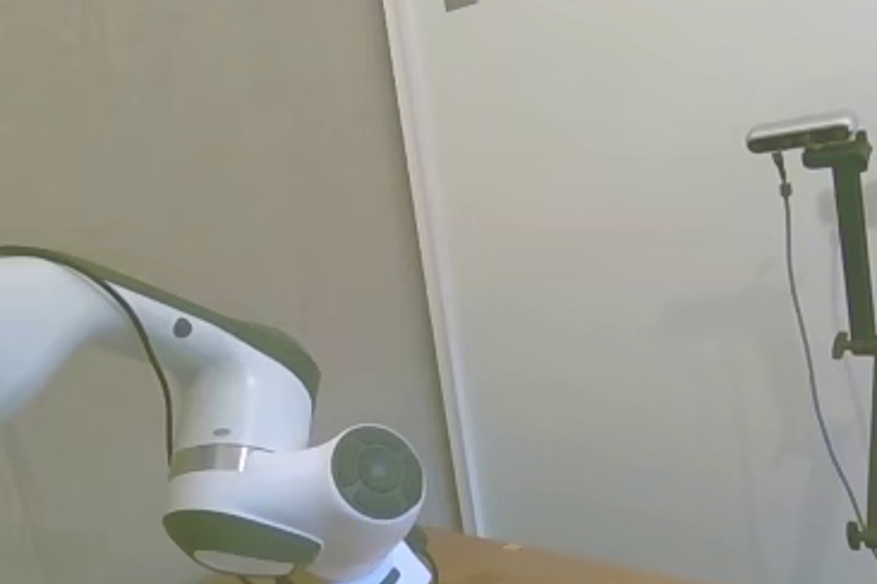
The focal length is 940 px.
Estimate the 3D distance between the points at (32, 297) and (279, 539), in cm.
22.1
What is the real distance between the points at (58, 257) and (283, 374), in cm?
17.5
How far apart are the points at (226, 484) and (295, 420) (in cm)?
7.6
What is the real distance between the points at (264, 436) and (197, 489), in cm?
5.8
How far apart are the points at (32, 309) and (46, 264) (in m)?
0.05
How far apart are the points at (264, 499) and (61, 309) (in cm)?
17.6
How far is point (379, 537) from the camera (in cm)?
65.3
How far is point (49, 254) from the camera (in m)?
0.56
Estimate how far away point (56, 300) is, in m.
0.54
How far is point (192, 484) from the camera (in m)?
0.64
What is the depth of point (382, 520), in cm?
63.8
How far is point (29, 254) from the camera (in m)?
0.55
